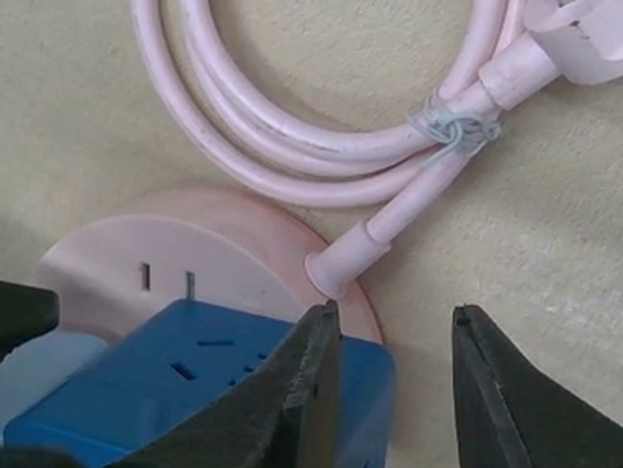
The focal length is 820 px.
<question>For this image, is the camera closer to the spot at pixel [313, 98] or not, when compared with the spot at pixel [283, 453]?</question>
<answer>No.</answer>
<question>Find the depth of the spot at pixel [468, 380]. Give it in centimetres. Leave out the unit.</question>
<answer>11.6</answer>
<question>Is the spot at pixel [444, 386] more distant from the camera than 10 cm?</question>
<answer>Yes.</answer>
